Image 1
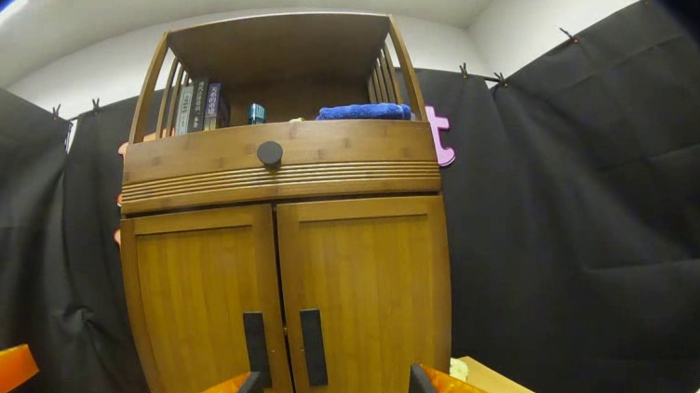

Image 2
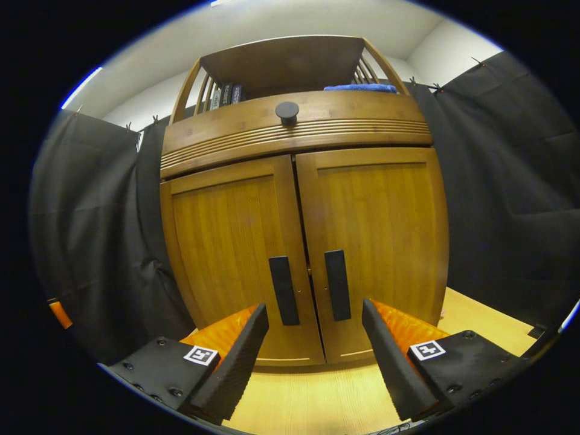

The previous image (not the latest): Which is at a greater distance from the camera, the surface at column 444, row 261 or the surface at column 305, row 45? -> the surface at column 305, row 45
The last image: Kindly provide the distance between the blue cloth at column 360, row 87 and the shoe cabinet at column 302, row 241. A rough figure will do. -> about 43 centimetres
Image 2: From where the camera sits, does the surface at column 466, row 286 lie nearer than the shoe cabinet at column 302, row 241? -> no
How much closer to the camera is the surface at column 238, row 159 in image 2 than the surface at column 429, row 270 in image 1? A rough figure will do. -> 16 centimetres
